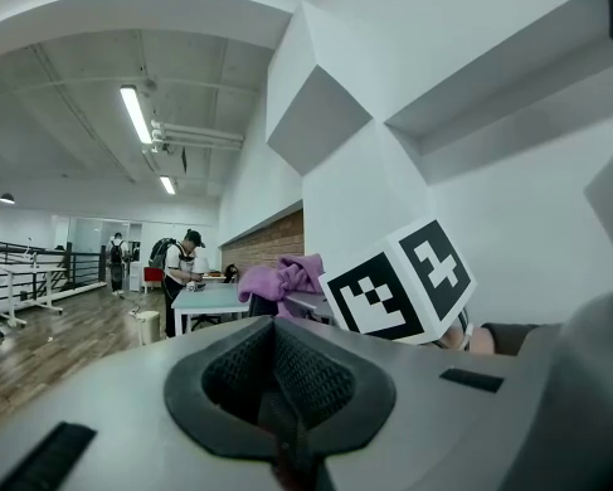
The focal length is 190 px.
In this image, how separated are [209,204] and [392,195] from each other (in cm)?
503.2

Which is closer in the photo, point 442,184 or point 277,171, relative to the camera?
point 442,184

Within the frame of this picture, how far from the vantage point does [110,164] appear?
266.8cm

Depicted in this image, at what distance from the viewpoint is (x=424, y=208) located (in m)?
0.492

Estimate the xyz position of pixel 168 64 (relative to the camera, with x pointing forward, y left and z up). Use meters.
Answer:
(1.191, 1.464, 2.034)

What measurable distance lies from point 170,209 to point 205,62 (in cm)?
390.6

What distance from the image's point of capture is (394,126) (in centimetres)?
46.2

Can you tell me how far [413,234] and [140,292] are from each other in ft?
19.181

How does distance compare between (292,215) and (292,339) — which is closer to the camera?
(292,339)

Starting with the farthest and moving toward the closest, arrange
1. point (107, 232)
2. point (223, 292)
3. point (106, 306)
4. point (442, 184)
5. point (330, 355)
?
point (107, 232) > point (106, 306) > point (223, 292) > point (442, 184) > point (330, 355)

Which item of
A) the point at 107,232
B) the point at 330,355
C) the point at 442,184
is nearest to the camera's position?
the point at 330,355

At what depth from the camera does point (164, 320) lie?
8.150 feet

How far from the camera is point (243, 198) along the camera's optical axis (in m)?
2.154

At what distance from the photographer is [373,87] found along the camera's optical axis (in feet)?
1.456

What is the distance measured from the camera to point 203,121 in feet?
7.494

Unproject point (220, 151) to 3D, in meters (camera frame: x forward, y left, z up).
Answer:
(2.950, 1.522, 1.715)

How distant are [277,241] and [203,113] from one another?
93.21 inches

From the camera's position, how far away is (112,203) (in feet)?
11.018

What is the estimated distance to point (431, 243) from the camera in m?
0.121

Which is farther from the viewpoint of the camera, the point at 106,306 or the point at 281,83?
the point at 106,306

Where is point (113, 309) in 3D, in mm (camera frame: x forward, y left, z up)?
(2415, 3544, -1353)

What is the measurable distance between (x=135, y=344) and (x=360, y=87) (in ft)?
9.966

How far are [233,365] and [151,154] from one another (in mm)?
3785
